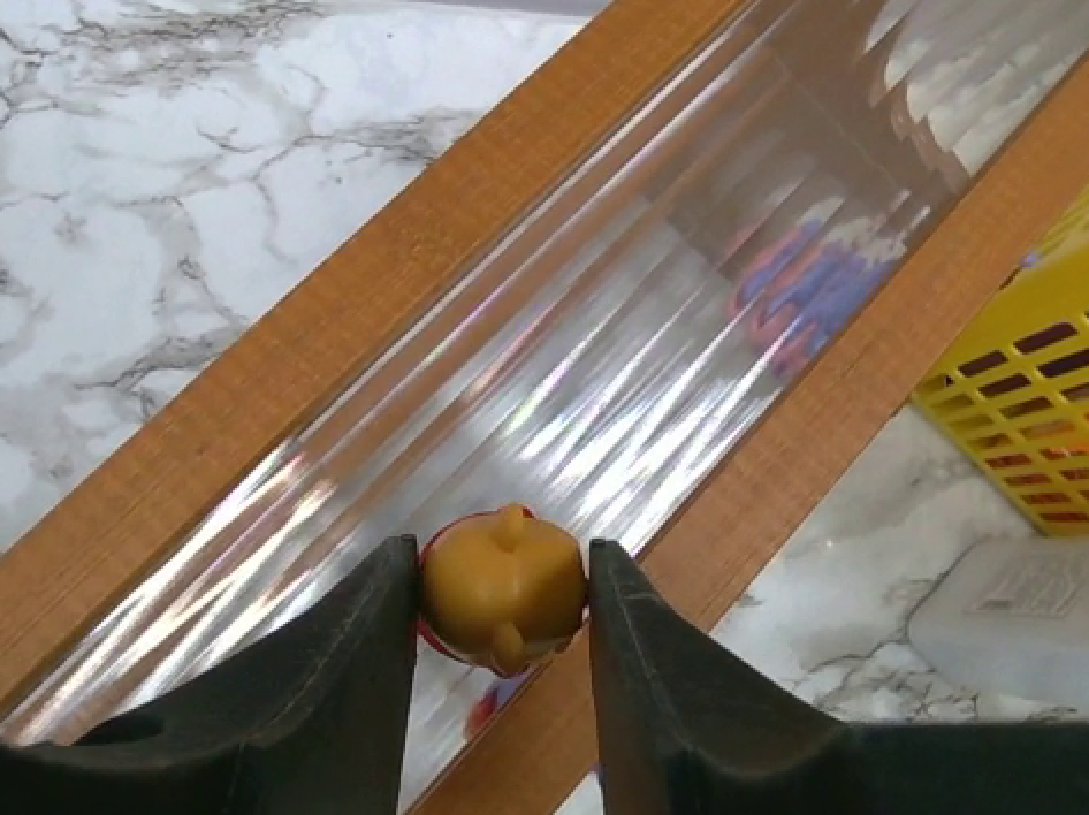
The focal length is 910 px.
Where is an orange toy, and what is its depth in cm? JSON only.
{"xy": [500, 572], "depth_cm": 13.2}
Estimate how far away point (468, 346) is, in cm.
18.2
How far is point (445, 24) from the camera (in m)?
0.50
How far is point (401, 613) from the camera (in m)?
0.12
